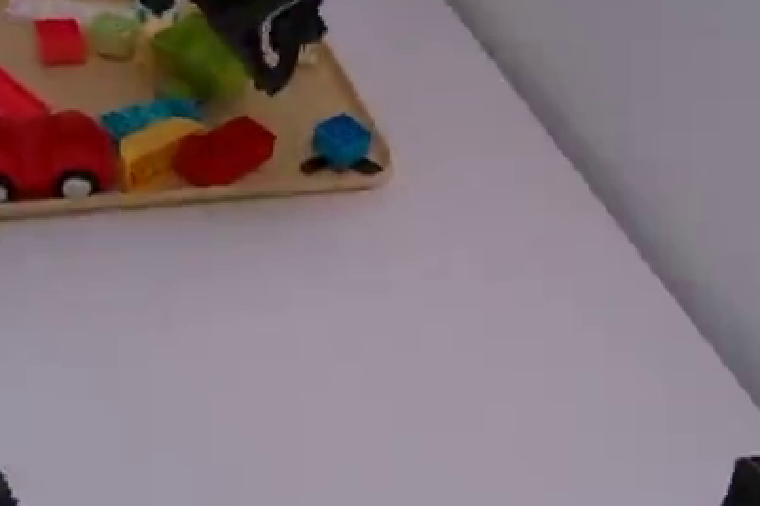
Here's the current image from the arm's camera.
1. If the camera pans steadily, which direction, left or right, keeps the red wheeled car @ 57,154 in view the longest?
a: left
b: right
a
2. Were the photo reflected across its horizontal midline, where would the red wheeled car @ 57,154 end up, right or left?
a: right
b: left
b
